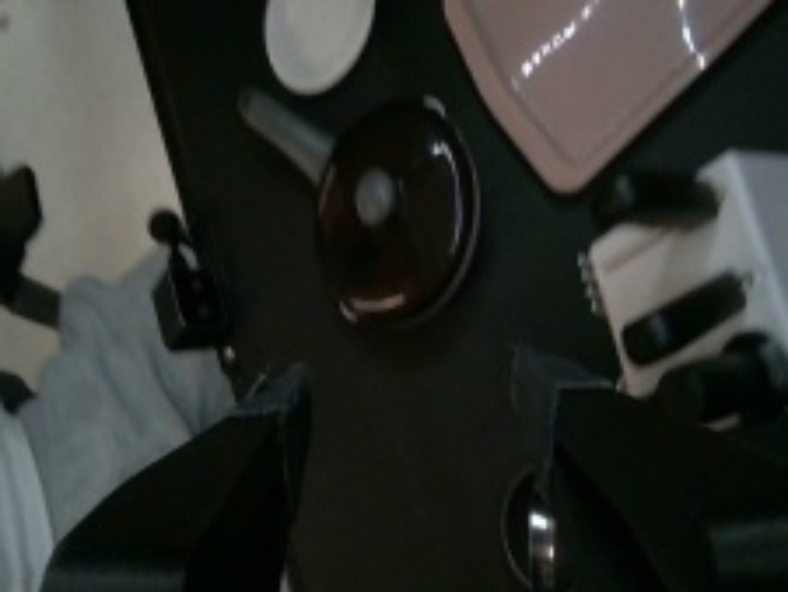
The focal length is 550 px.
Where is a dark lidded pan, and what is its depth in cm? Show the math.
Location: (401, 211)
Edge pixels: (320, 213), (461, 143)
Span in pixels = √((461 − 320)² + (213 − 143)²) = 157 px
Actual span ≈ 10.2 cm
Depth = focal length × actual span ÷ span in pixels = 550 × 10.2 ÷ 157 = 35.7 cm
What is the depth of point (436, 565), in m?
0.355
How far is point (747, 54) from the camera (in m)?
0.321
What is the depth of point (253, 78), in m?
0.472
